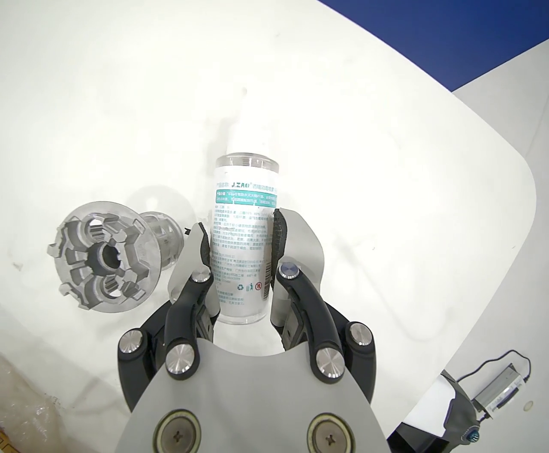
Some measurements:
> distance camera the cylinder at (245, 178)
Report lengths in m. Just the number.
0.114
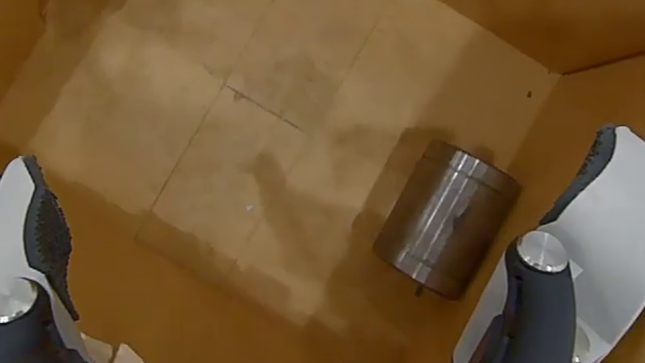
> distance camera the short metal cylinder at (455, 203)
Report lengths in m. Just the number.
0.251
